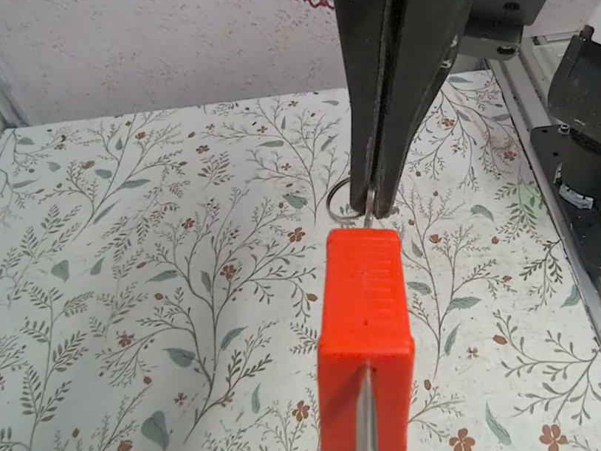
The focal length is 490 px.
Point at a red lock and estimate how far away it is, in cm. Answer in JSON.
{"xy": [366, 338], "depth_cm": 10.4}
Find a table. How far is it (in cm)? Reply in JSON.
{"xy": [7, 398], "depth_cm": 42.4}
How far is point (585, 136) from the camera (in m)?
0.445
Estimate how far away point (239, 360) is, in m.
0.422
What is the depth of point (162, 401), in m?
0.405
